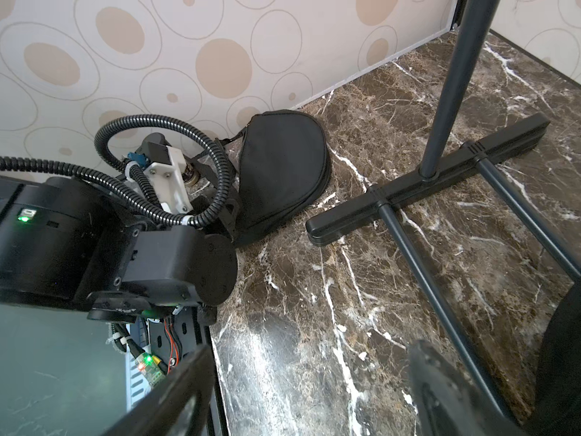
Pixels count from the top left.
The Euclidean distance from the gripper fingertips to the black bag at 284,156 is 0.386 meters.
